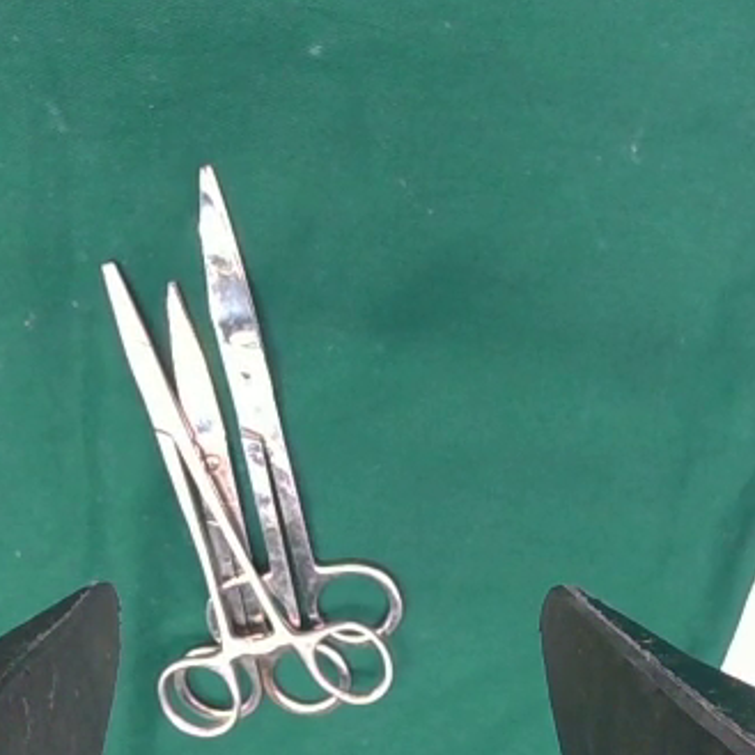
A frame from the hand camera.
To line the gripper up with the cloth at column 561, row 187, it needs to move 51 millimeters to the right.
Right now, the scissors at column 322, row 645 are 118 millimeters from the gripper tips.
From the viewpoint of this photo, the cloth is 200 millimeters away.
